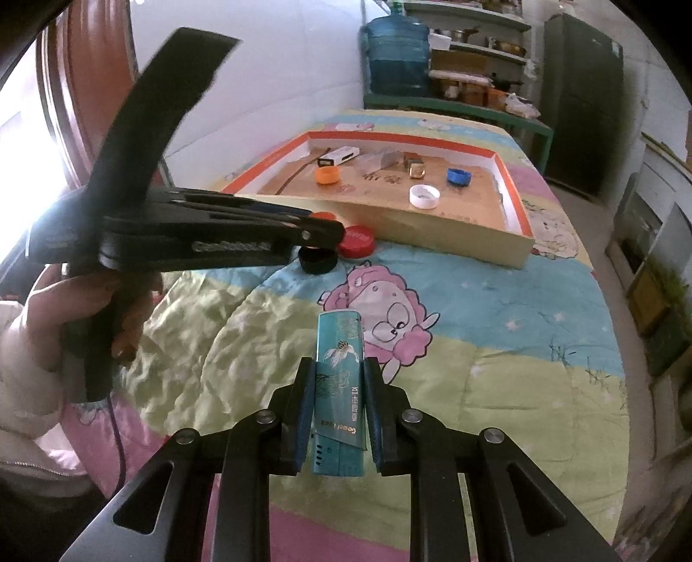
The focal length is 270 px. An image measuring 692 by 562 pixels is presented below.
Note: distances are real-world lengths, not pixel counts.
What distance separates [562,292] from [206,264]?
250 mm

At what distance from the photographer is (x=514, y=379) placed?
13.0 centimetres

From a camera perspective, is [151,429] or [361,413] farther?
[151,429]

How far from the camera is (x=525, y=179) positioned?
1.015ft

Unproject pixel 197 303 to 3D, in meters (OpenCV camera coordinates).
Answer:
(-0.113, 0.005, 0.190)

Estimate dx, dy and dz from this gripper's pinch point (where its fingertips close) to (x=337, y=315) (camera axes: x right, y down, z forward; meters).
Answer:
(-0.002, -0.027, 0.006)

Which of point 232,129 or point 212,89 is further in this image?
point 232,129

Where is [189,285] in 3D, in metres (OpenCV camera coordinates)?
(-0.131, -0.010, 0.204)

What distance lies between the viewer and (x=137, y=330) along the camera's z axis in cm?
11.5

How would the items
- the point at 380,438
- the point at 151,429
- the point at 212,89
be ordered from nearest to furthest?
the point at 380,438, the point at 151,429, the point at 212,89

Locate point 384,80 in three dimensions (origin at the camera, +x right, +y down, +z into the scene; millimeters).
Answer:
(187, -909, 839)

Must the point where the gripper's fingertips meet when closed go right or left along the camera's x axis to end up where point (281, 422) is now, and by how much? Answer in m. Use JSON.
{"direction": "left", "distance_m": 0.020}

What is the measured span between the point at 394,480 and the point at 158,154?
17.3 centimetres

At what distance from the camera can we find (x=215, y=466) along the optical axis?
62mm

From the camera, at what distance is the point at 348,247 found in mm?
201

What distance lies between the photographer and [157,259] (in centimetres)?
7.6

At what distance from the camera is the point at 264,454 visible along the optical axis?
0.220 feet

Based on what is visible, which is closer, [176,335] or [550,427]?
[550,427]

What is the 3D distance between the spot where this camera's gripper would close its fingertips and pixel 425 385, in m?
0.048

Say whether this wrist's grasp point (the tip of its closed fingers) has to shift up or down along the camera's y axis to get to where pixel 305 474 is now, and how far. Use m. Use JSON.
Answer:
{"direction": "down", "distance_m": 0.051}

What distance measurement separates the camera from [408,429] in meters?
0.072

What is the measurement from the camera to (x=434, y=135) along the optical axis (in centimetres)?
43.7

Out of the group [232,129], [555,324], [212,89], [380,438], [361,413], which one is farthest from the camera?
[232,129]

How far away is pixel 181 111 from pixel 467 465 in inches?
6.06

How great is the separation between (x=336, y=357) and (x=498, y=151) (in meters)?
0.512

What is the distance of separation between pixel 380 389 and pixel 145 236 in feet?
0.328

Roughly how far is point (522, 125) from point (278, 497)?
4.070 ft
